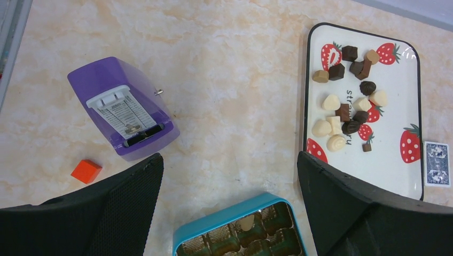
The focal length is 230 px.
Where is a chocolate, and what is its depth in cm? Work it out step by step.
Location: (342, 112)
Endpoints: (341, 103), (343, 121)
Size in the image = √((343 - 341)² + (121 - 103)²) = 18 px
Physical size ≈ 3.4 cm
Depth = focal length × physical size / size in the image = 230 × 3.4 / 18 = 43.4 cm
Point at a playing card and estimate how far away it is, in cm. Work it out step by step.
Location: (437, 164)
Endpoints: (435, 142), (437, 186)
Size in the image = √((437 - 435)² + (186 - 142)²) = 44 px
Physical size ≈ 8.9 cm
Depth = focal length × physical size / size in the image = 230 × 8.9 / 44 = 46.5 cm
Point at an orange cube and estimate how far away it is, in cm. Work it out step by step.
Location: (86, 170)
Endpoints: (77, 164), (96, 177)
Size in the image = √((96 - 77)² + (177 - 164)²) = 23 px
Physical size ≈ 3.0 cm
Depth = focal length × physical size / size in the image = 230 × 3.0 / 23 = 30.0 cm
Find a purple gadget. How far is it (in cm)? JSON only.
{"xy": [125, 106], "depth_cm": 20.9}
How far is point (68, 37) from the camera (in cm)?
35.5
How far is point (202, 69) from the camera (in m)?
0.396
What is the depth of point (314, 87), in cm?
43.5
